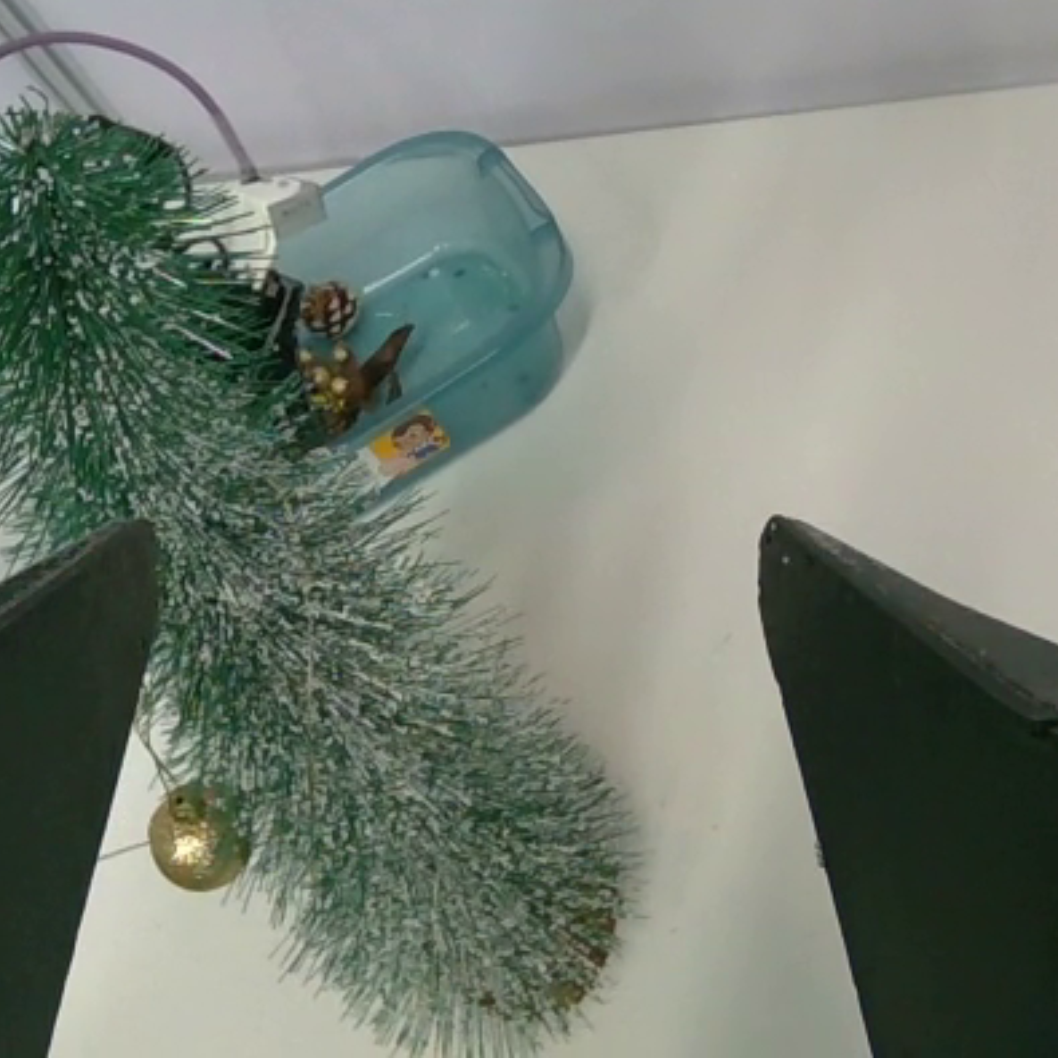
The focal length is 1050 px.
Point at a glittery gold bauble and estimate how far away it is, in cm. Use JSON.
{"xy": [196, 842], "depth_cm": 36.8}
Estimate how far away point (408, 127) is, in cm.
89.5
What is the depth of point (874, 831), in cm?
10.8
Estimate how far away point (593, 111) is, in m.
0.81
